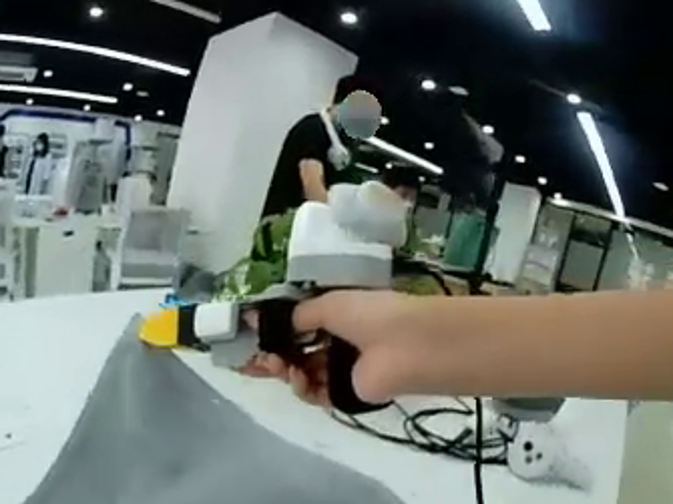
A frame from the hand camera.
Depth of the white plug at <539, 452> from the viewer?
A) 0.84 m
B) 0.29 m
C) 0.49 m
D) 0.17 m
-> C
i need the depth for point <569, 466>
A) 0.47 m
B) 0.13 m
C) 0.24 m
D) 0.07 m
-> A
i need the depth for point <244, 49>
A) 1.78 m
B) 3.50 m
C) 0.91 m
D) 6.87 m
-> B
